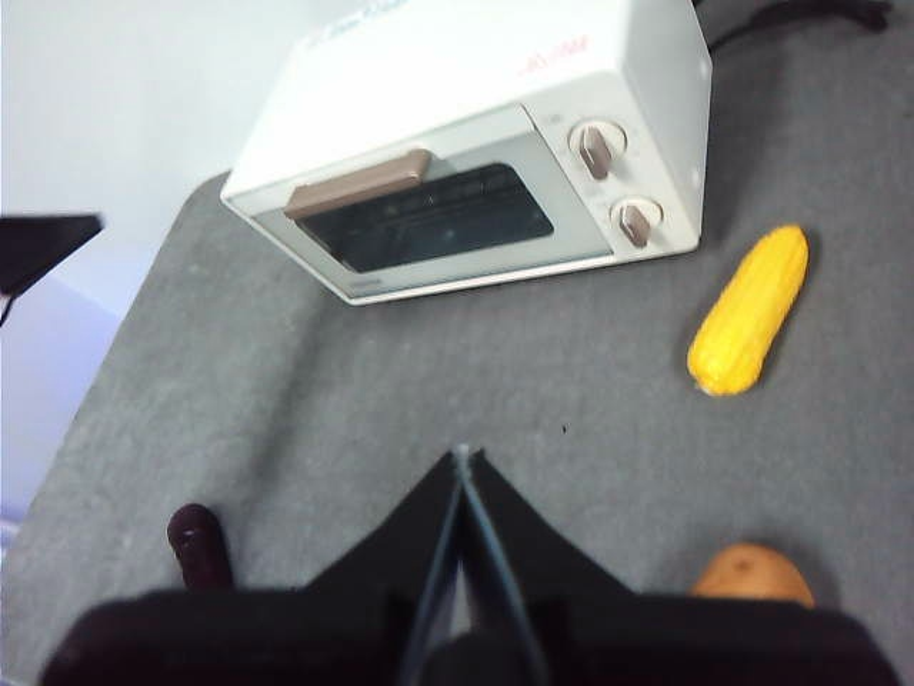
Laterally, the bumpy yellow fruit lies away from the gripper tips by 0.171m to the right.
